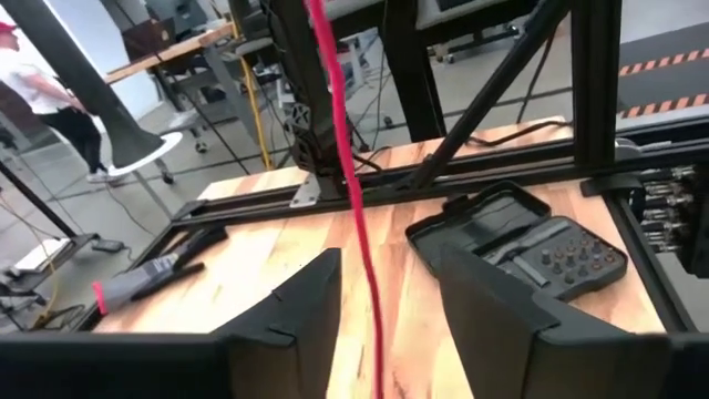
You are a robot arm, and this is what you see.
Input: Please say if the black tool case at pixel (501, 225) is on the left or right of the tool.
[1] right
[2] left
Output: 1
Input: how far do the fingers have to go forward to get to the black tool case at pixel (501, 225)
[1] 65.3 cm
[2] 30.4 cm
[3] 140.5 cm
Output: 2
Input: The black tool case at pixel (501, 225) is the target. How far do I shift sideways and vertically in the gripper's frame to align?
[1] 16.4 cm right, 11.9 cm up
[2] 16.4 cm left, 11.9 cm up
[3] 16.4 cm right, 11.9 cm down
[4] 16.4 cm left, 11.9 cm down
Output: 3
